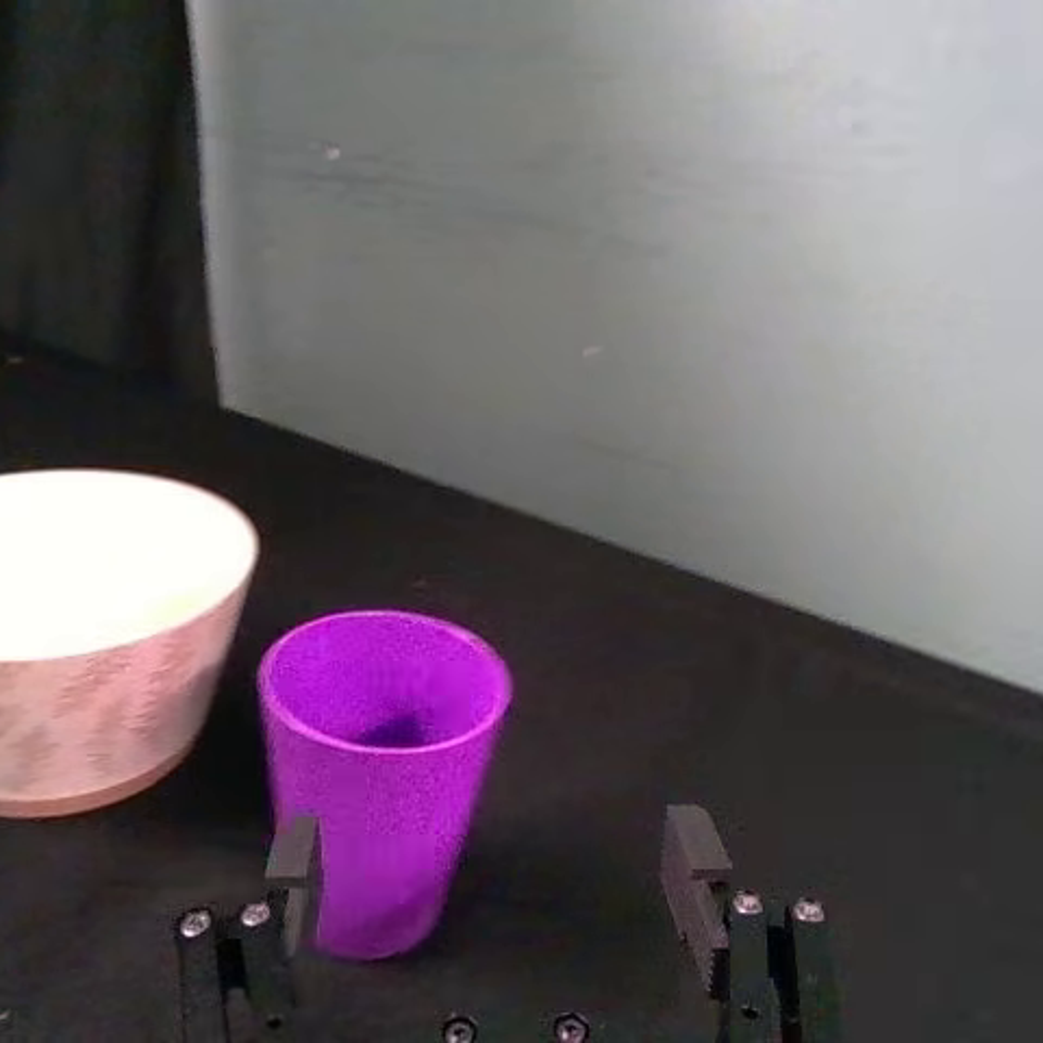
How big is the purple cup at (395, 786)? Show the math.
Physical size ≈ 9.9 cm
Endpoints: (376, 611), (414, 946)
Size in pixels = √((414 - 376)² + (946 - 611)²) = 337 px
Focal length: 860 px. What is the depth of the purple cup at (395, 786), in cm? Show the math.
Distance from the camera = focal length × physical size / size in pixels = 860 × 9.9 / 337 = 25.3 cm
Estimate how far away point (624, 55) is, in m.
0.702
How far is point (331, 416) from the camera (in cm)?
100.2
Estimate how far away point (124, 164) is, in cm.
90.4
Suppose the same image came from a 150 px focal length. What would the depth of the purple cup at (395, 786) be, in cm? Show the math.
Distance from the camera = focal length × physical size / size in pixels = 150 × 9.9 / 337 = 4.4 cm
